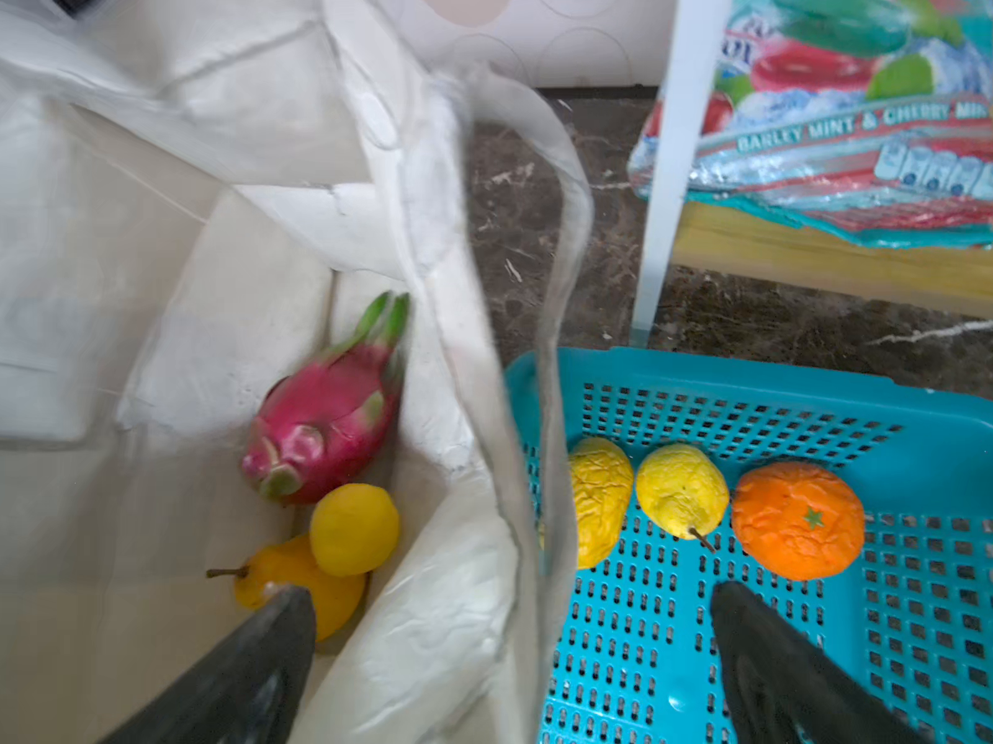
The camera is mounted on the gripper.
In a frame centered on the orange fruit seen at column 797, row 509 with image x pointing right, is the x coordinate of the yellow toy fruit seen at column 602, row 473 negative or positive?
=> Negative
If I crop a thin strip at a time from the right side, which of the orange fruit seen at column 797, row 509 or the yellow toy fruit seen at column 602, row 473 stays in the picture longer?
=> The yellow toy fruit
